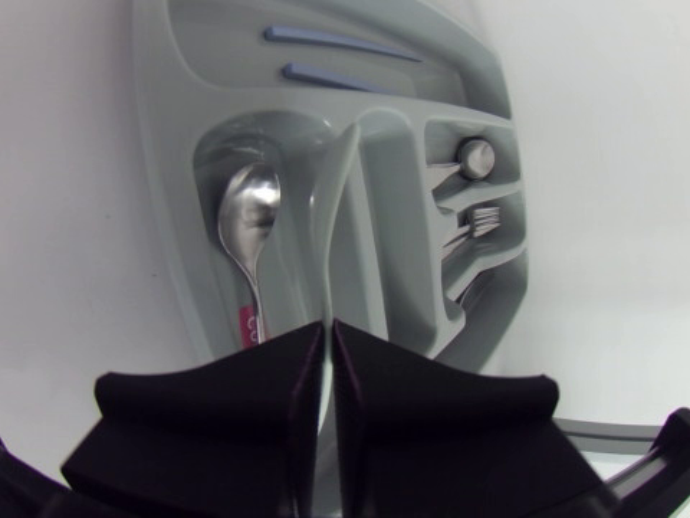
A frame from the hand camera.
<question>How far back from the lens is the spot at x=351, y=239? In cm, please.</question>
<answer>12.7cm from the camera.</answer>
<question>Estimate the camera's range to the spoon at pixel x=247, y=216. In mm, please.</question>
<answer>The depth is 119mm.</answer>
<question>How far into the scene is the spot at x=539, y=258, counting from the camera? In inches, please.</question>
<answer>I'd estimate 23.0in.</answer>
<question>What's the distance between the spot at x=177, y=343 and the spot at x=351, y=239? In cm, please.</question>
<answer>It comes to 8.0cm.</answer>
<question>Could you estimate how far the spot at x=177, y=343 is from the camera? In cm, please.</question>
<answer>That's 11.1cm.</answer>
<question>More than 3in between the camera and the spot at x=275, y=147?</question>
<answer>Yes.</answer>
